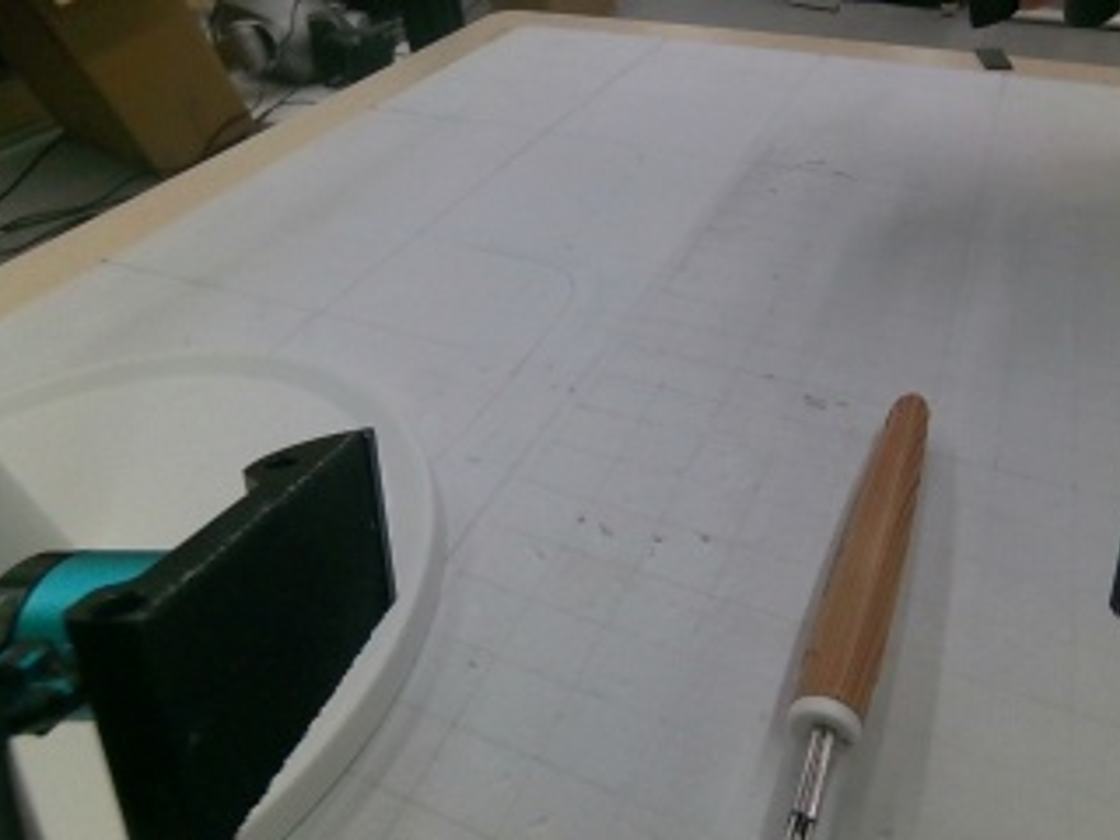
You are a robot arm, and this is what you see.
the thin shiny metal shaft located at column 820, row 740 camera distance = 16.4 centimetres
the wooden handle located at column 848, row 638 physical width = 1.8 centimetres
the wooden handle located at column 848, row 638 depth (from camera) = 17.6 centimetres
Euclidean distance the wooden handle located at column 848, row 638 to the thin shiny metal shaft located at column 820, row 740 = 2.4 centimetres
